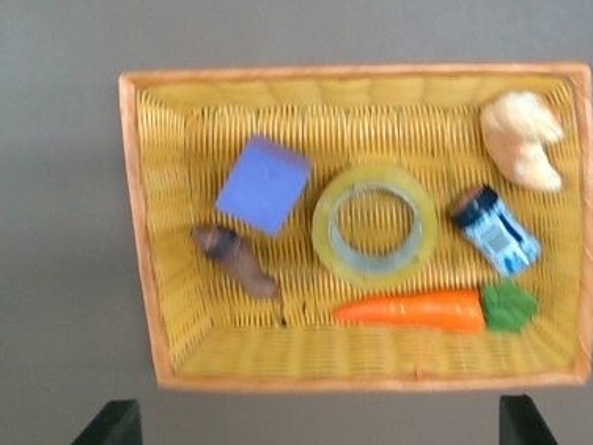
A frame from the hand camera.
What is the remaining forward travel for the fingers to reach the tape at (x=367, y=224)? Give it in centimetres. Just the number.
41.5
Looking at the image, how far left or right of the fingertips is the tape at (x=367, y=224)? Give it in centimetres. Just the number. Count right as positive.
1.9
